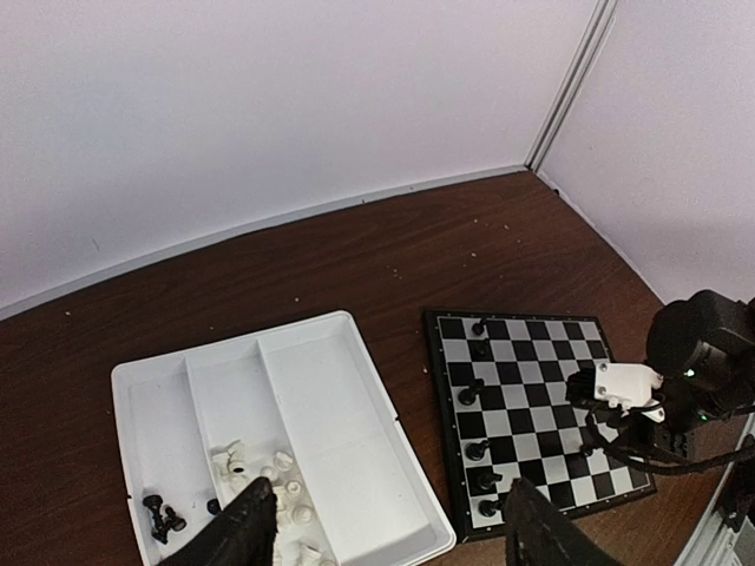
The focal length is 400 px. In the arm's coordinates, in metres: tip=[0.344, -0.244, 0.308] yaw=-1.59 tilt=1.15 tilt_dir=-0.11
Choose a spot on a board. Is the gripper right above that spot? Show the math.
Board: pixel (531, 354)
Going straight down, the gripper lands at: (331, 555)
Offset right in the picture ≈ 0.234 m
Offset up in the picture ≈ 0.241 m
Picture right, in the arm's axes = (cos(yaw), sin(yaw)) = (cos(-1.59), sin(-1.59)) = (-0.019, -1.000)
Picture up, in the arm's axes = (-sin(yaw), cos(yaw)) = (1.000, -0.019)
Move = offset right × picture right + offset up × picture up = 0.234 × (-0.019, -1.000) + 0.241 × (1.000, -0.019) = (0.237, -0.239) m
New position = tip + move = (0.344, -0.244) + (0.237, -0.239) = (0.581, -0.483) m
Distance to move = √(0.237² + (-0.239)²) = 0.337 m
Lined up (within 0.02 m)? 0.337 ≥ 0.02, so no
